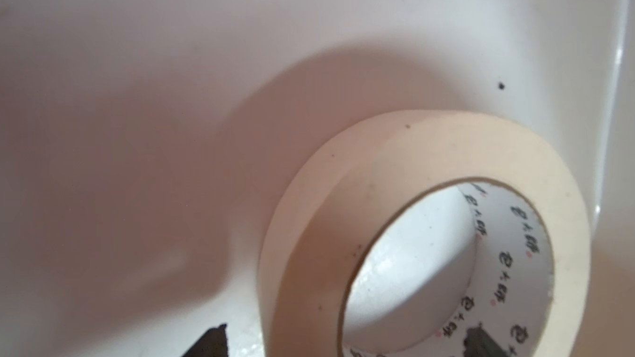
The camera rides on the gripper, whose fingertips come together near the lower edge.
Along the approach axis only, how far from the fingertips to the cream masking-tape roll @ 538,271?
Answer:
23 millimetres.
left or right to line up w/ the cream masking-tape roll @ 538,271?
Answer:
Right.
